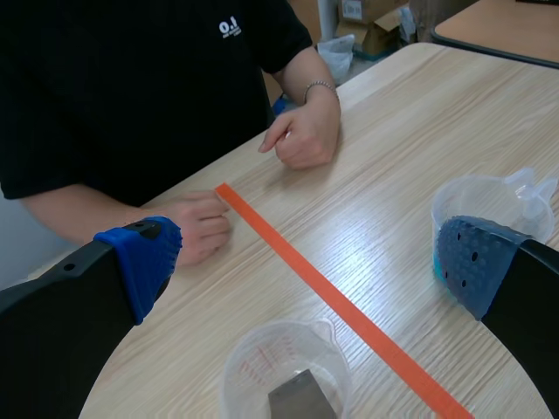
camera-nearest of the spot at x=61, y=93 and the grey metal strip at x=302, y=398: The grey metal strip at x=302, y=398
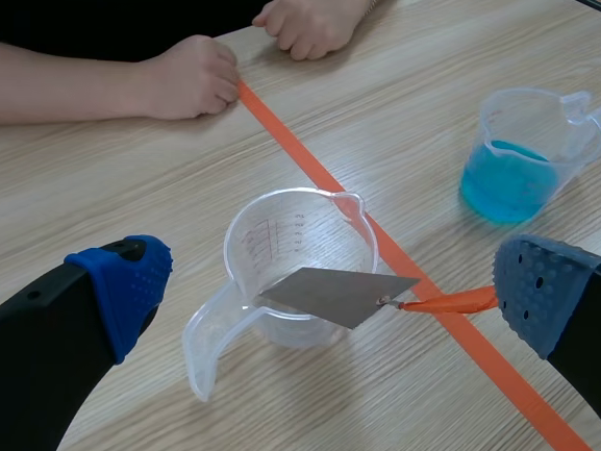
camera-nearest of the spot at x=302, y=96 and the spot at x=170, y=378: The spot at x=170, y=378
